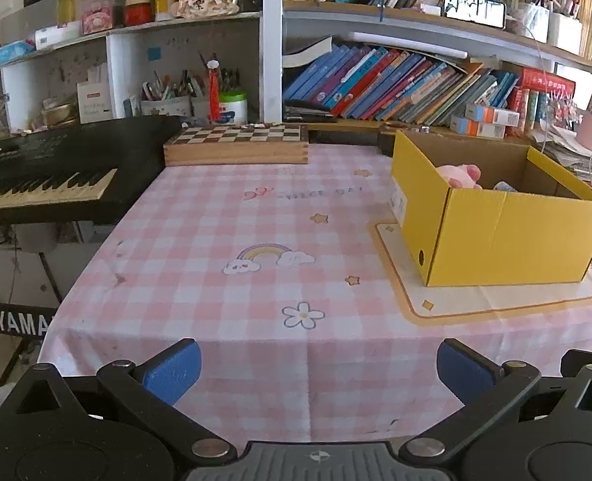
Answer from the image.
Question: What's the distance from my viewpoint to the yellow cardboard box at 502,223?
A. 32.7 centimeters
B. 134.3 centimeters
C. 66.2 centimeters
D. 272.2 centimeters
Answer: A

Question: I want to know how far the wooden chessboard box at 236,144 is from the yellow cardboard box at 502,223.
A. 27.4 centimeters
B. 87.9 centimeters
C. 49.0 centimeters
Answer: C

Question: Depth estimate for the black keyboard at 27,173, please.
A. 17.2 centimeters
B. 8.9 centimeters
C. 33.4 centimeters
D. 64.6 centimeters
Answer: D

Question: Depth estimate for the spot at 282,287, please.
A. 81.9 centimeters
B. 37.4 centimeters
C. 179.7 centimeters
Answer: B

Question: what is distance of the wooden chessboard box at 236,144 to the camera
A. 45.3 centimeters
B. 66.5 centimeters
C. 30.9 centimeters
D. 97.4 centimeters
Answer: B

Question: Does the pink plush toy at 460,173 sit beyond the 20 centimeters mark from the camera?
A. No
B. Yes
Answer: B

